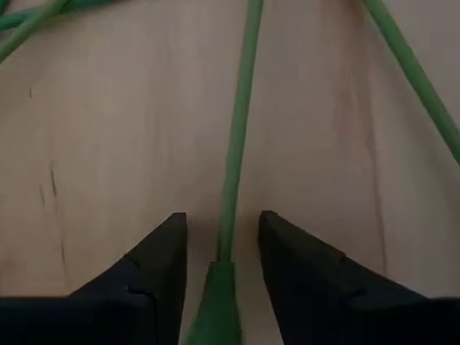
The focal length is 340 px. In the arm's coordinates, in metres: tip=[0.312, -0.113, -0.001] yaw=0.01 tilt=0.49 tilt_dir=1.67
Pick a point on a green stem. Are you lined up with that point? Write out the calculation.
Green stem: pixel (238, 137)
Going straight down, the gripper lands at: (227, 231)
Offset right in the image ≈ 0.004 m
Offset up in the image ≈ 0.030 m
Image right, in the arm's axes = (cos(yaw), sin(yaw)) = (cos(0.01), sin(0.01)) = (1.000, 0.010)
Image up, in the arm's axes = (-sin(yaw), cos(yaw)) = (-0.010, 1.000)
Move = offset right × image right + offset up × image up = 0.004 × (1.000, 0.010) + 0.030 × (-0.010, 1.000) = (0.004, 0.030) m
New position = tip + move = (0.312, -0.113) + (0.004, 0.030) = (0.316, -0.083) m
Distance to move = √(0.004² + 0.030²) = 0.030 m
Lined up (within 0.02 m)? 0.030 ≥ 0.02, so no
